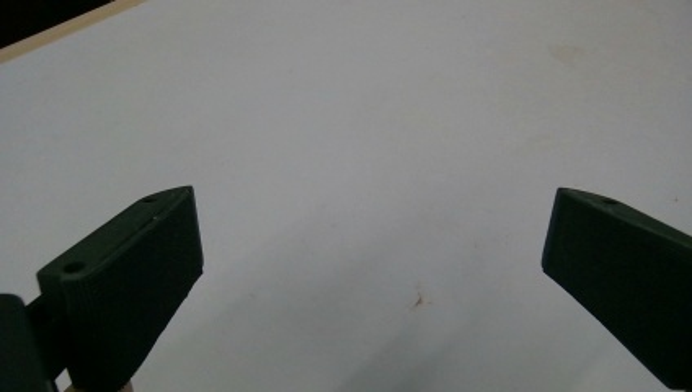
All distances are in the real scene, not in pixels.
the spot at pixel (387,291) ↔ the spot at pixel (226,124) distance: 15.5 cm
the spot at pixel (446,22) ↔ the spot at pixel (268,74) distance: 14.4 cm
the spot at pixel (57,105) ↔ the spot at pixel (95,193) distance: 11.4 cm
